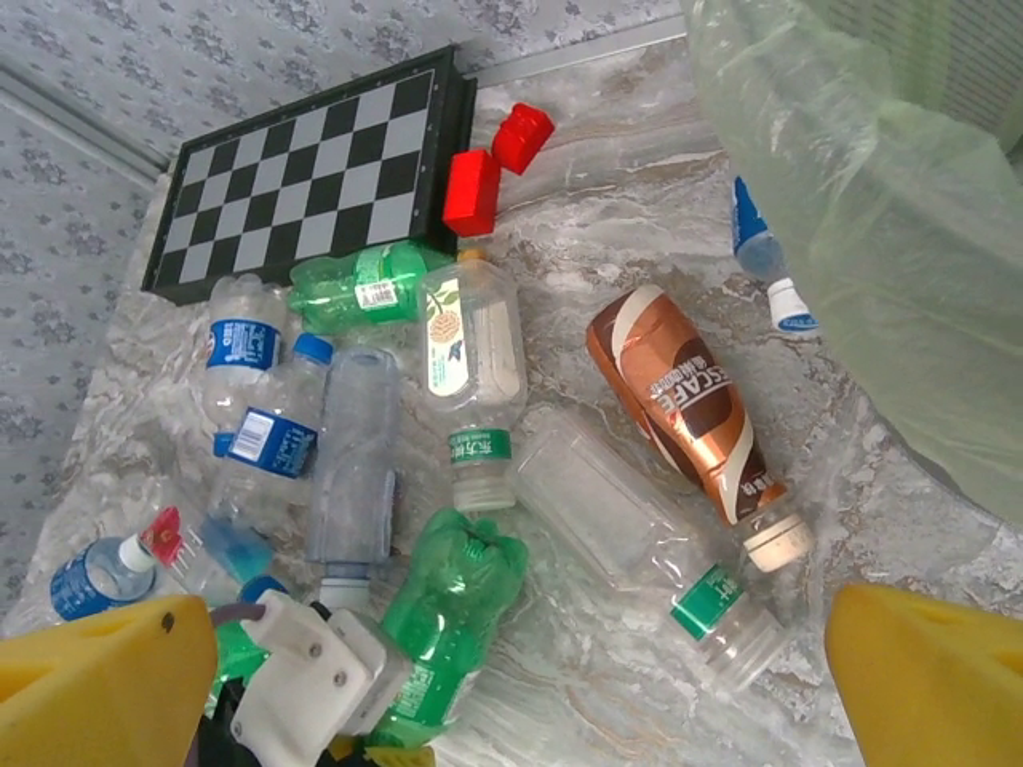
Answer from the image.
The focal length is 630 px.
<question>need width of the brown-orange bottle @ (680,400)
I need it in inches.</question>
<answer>It's about 2.0 in across.</answer>
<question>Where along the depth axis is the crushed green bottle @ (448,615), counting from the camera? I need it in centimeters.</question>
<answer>Estimated at 33.9 cm.</answer>
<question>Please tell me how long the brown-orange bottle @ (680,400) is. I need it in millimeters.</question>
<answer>163 mm or so.</answer>
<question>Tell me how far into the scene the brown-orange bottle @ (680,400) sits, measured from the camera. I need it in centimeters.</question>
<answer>32.6 cm or so.</answer>
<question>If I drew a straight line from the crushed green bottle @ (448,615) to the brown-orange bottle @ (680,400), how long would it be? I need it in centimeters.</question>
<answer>About 17.0 cm, straight-line.</answer>
